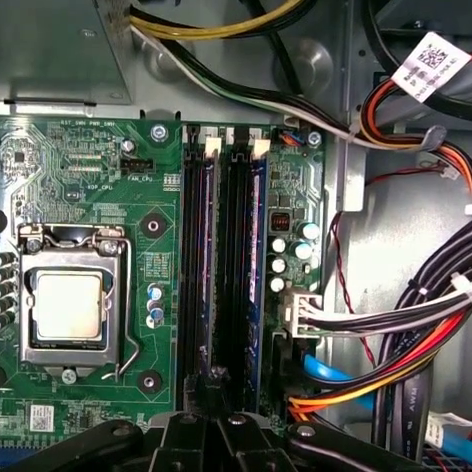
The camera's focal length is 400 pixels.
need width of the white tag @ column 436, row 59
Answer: 13 millimeters
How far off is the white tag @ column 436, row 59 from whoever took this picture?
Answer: 111 millimeters
